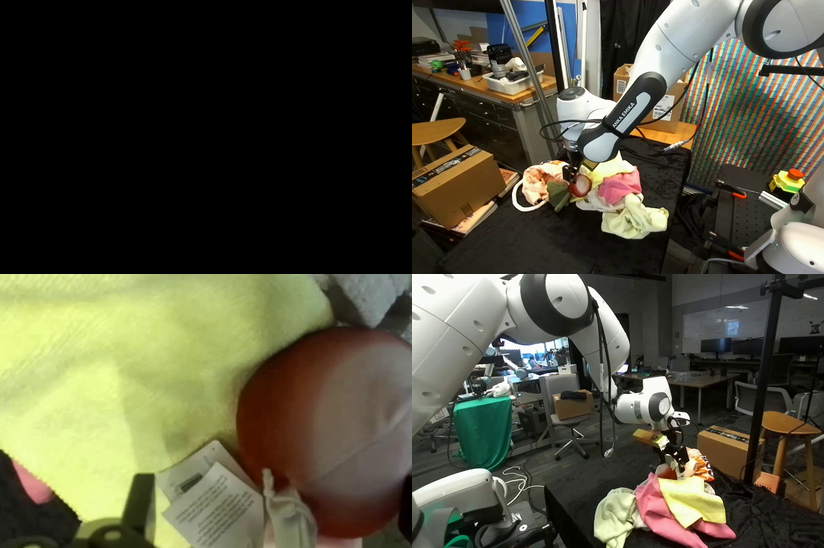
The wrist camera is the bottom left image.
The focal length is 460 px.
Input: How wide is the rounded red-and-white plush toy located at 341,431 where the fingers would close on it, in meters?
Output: about 0.059 m
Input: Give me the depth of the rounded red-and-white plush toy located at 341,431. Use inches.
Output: about 5.6 in
